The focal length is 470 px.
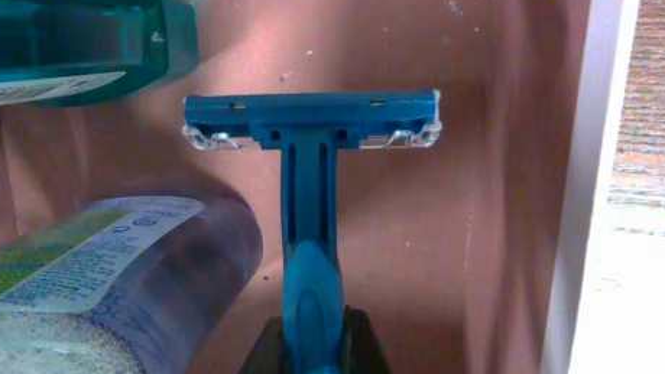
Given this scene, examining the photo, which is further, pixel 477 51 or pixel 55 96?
pixel 477 51

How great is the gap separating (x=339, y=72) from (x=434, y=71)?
32 mm

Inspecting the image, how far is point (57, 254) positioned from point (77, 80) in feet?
0.152

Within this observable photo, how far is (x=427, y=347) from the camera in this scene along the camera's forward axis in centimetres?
18.8

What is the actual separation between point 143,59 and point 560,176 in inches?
4.41

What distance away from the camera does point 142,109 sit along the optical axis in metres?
0.174

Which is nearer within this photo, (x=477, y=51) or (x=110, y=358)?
(x=110, y=358)

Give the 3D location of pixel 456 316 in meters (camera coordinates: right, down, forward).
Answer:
(0.046, 0.049, 0.183)

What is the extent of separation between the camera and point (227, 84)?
0.169 m

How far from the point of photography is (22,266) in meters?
0.113

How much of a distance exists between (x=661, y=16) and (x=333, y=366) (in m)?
0.147

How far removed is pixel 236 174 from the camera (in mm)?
178

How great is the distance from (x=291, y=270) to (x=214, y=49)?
0.112 meters

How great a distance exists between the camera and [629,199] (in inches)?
6.44

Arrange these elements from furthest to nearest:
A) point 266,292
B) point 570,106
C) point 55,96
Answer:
1. point 266,292
2. point 55,96
3. point 570,106

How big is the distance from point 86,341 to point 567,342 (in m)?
0.090

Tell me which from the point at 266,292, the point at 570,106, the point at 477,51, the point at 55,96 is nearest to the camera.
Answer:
the point at 570,106

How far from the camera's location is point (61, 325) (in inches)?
3.57

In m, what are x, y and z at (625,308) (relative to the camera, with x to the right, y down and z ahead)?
(0.103, 0.043, 0.174)

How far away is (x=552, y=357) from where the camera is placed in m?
0.089

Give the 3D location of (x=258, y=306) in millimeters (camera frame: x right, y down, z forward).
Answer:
(-31, 49, 192)

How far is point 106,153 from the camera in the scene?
0.181m

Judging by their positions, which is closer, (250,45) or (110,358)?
(110,358)
